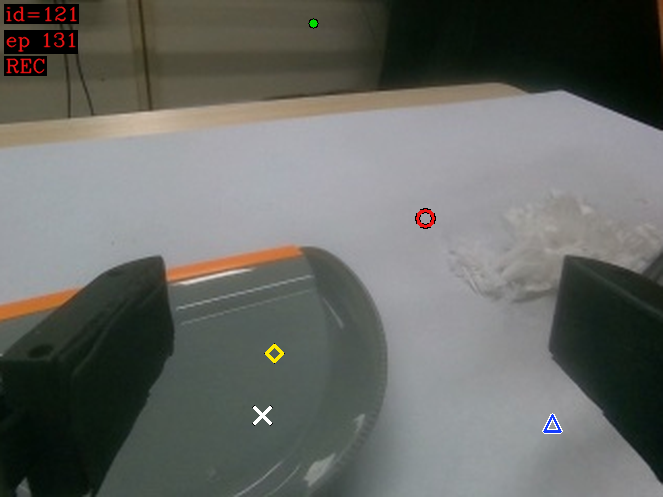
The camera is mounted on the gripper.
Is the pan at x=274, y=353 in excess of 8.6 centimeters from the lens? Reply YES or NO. YES
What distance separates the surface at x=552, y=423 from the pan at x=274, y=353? 13 centimeters
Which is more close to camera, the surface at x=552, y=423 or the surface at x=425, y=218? the surface at x=552, y=423
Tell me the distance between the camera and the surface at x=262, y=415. 18 centimeters
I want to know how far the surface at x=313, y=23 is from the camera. 157 centimeters
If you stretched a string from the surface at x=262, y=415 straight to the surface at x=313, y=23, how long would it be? 163 centimeters
